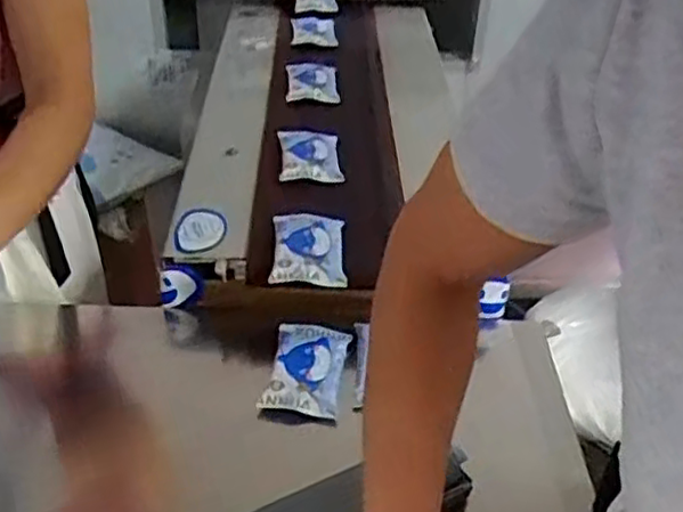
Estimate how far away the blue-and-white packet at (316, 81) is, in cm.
131.5
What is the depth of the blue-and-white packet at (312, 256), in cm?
90.5
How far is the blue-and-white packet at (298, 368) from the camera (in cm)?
85.9
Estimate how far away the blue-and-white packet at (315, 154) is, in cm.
109.4
